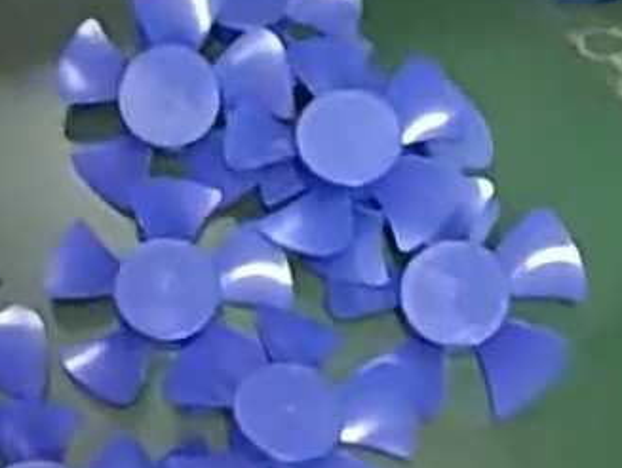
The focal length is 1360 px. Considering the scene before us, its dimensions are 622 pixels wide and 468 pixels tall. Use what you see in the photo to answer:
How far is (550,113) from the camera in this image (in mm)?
448

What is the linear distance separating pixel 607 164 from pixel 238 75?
0.120 metres

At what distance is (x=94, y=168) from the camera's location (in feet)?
1.398

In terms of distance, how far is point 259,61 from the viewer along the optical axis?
1.389 feet

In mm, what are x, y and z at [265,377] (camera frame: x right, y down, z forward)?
(-13, 41, 390)

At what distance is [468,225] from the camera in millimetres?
411

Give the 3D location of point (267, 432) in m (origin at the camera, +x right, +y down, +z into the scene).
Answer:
(-0.012, 0.056, 0.381)

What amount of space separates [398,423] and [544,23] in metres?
0.144

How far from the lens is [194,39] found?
42.8 cm

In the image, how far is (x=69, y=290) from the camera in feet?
1.326

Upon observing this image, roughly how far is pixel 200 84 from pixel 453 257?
94mm

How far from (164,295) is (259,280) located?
3.1cm

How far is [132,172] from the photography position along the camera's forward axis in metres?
0.424

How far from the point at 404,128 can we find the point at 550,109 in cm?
5.9

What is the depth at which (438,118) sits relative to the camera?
16.66 inches

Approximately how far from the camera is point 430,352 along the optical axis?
40.5 centimetres

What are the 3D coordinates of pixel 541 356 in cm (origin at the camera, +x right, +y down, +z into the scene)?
(6.6, 3.6, 40.3)
